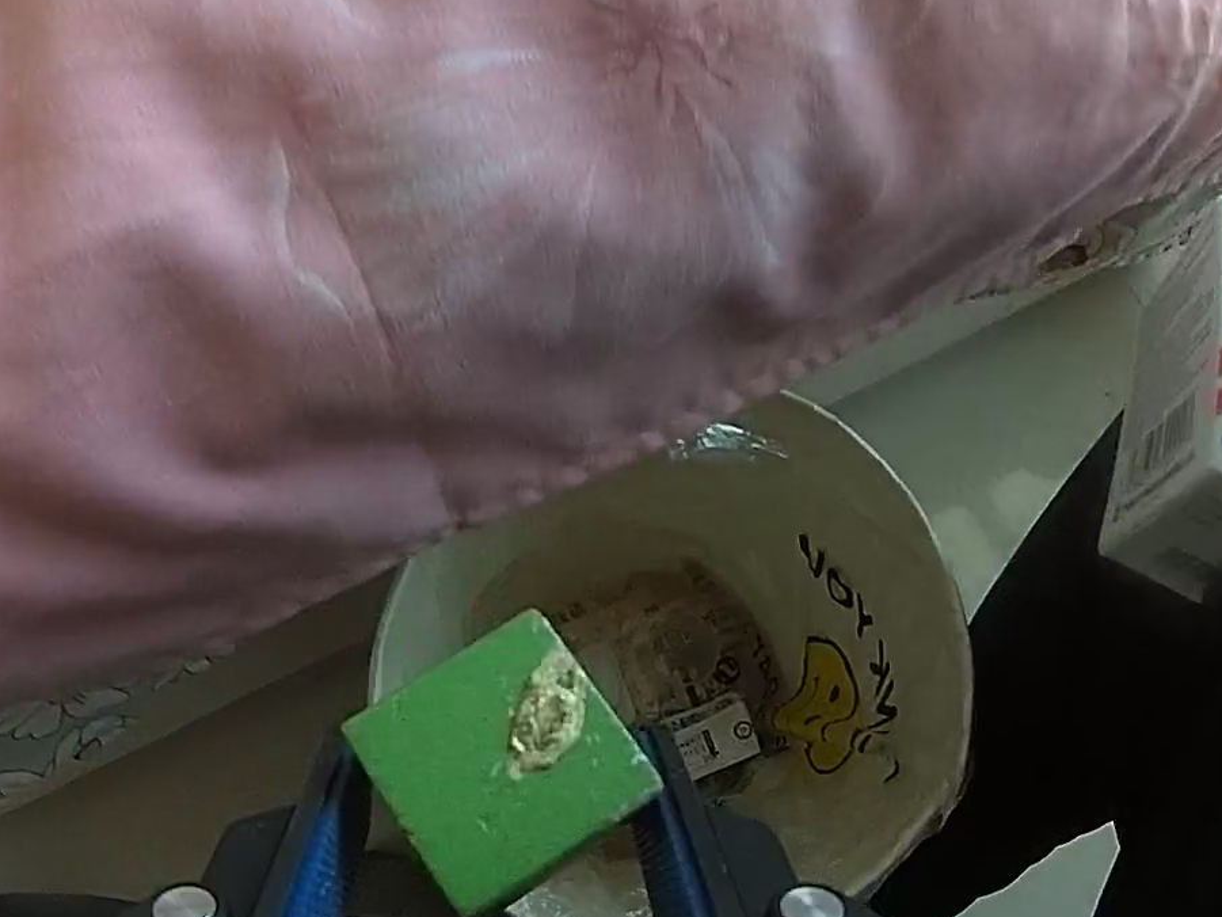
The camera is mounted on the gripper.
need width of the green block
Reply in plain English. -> A gripper closing on the green block needs an opening of about 2.9 centimeters.
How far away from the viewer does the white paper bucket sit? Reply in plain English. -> The white paper bucket sits 41.5 centimeters from the camera.
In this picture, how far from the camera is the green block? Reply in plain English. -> The green block appears at a camera distance of 9.8 centimeters.
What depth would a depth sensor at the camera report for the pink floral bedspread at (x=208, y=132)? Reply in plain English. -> Looking through the camera, the pink floral bedspread is about 11.7 centimeters away.
